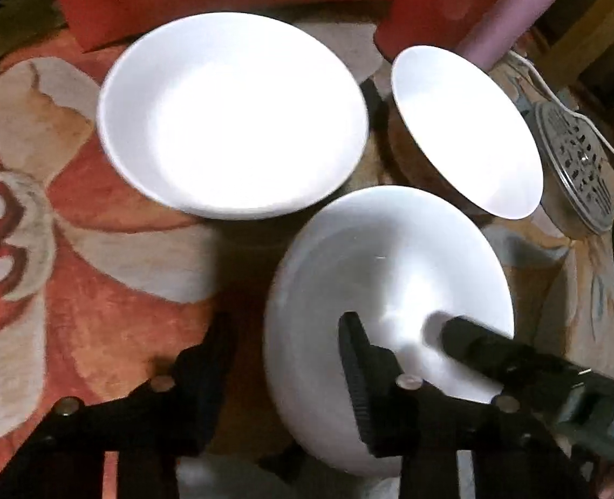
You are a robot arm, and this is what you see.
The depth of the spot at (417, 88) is 16.9 centimetres.
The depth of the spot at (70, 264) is 12.5 centimetres.
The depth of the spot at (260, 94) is 14.6 centimetres.
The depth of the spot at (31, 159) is 12.9 centimetres.
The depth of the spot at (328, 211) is 11.2 centimetres.
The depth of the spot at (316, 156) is 13.1 centimetres.
